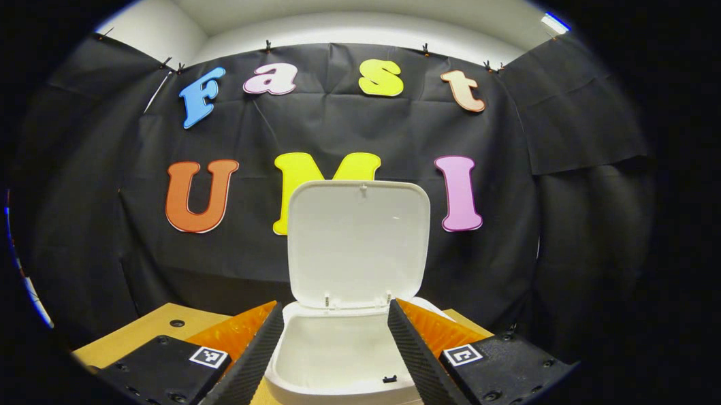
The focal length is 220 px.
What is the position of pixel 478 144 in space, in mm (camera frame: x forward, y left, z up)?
(718, -452, 252)

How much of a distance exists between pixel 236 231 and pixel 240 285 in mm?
205

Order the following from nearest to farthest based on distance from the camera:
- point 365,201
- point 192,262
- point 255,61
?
point 365,201
point 192,262
point 255,61

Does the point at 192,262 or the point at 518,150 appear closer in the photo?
the point at 192,262

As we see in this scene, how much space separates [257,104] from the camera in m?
0.669

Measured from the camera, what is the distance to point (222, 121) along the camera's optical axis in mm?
641

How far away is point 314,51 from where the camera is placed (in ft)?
2.367

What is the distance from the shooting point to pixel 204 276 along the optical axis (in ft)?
1.834

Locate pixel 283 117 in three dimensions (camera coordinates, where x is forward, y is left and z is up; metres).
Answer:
(0.678, 0.262, 0.344)

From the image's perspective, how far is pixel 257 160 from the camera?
2.143 feet

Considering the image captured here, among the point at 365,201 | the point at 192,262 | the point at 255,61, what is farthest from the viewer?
the point at 255,61

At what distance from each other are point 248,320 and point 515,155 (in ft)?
3.155

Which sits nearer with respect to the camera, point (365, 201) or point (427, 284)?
point (365, 201)

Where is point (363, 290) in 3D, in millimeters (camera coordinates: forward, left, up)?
(273, -7, -136)

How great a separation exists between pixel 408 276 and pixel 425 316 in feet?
0.560

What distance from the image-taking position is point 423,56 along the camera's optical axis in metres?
0.788

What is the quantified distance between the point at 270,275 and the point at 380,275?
478 mm

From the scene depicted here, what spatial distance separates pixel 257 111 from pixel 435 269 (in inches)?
35.59

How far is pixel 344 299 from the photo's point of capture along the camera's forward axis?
27.0cm

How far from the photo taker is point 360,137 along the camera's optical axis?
0.715 metres

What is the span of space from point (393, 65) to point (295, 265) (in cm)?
94.9

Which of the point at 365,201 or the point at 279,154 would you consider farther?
the point at 279,154

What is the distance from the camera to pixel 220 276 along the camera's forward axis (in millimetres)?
573
